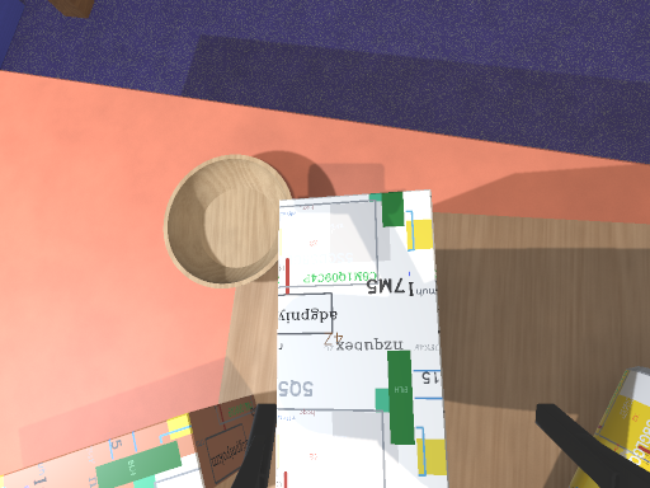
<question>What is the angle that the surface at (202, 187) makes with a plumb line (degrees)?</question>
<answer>37</answer>
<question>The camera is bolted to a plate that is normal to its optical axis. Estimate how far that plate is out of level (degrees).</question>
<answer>17</answer>
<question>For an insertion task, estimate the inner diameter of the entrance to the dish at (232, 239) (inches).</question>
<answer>3.8</answer>
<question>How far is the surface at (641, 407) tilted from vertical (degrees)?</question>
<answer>42</answer>
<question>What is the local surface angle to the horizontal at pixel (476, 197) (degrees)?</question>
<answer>0</answer>
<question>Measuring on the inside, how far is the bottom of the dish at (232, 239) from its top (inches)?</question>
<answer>0.9</answer>
